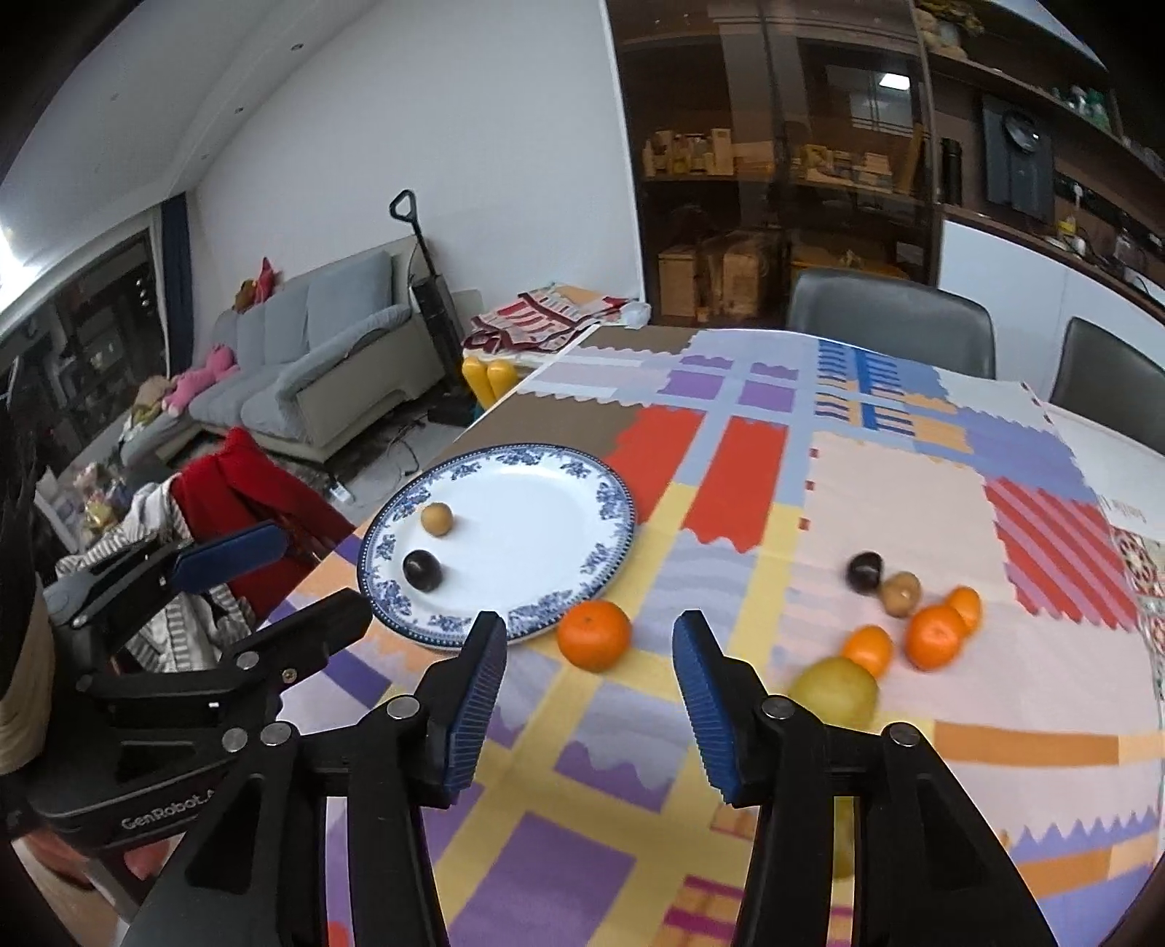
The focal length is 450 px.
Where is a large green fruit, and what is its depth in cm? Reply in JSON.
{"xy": [835, 688], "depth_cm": 17.0}
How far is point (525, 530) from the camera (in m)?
0.34
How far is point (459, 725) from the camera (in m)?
0.08
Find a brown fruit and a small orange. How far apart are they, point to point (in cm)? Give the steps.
Brown fruit: at (900, 593), depth ≈ 22.5 cm
Small orange: at (596, 629), depth ≈ 23.1 cm
Gap in the image plane ≈ 18.8 cm
Depth gap = 23.1 - 22.5 = 0.6 cm
Straight-line distance = √(gap in the image plane² + depth gap²) = √(18.8² + 0.6²) = 18.8 cm
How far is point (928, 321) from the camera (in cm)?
50.1
